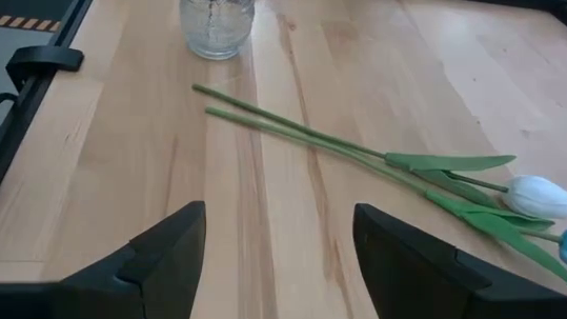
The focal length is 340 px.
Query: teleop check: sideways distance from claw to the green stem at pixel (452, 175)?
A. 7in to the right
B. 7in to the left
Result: A.
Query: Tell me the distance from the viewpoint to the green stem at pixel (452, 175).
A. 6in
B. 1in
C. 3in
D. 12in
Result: D.
